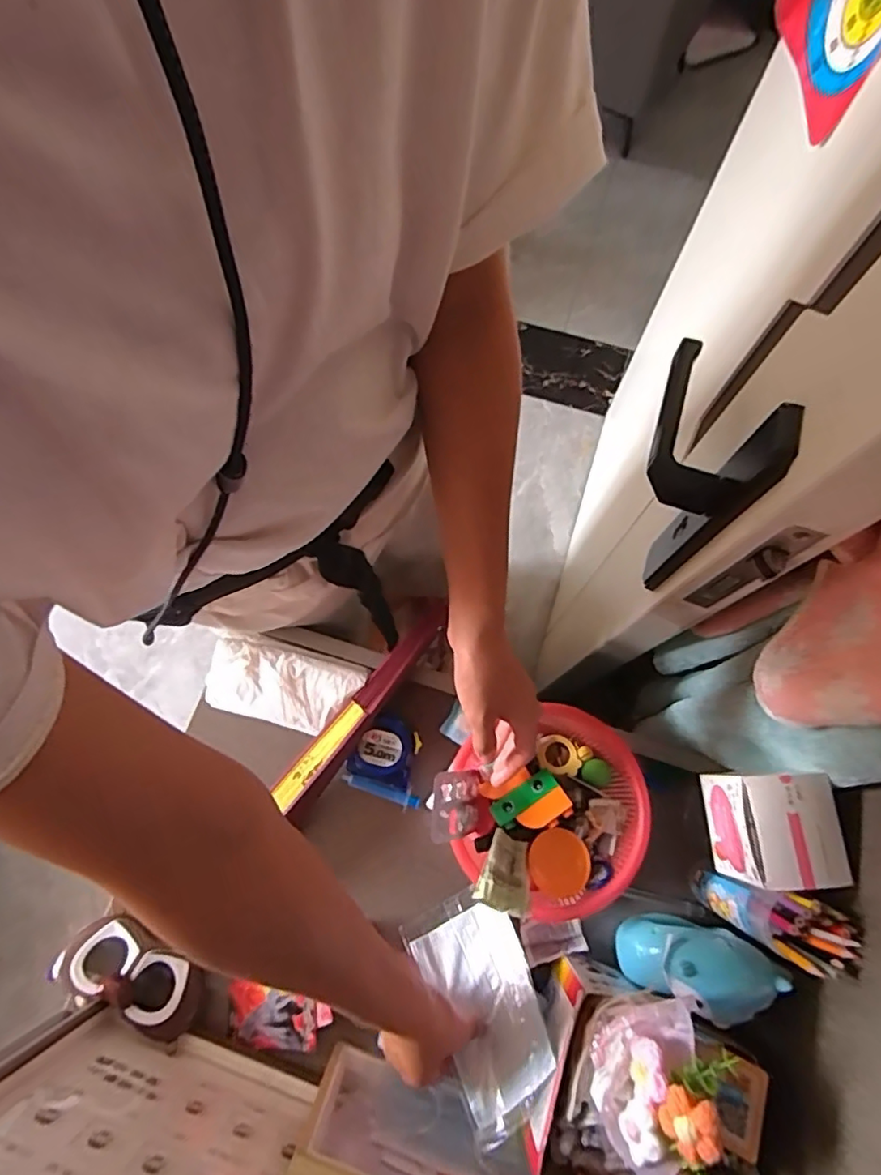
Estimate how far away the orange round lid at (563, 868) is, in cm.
51.4
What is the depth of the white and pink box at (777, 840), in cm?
46.5
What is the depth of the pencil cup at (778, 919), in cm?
46.6
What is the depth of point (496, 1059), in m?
0.477
